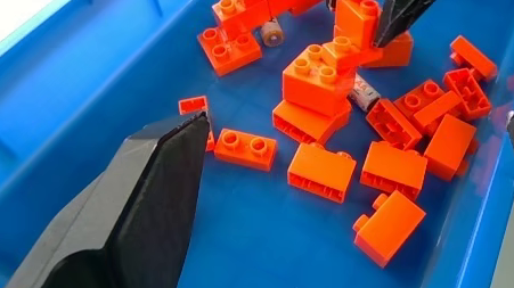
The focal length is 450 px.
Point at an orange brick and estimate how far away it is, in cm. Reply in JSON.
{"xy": [383, 232], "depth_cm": 19.7}
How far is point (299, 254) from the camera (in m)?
0.205
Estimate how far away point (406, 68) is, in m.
0.271
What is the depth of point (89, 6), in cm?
22.6
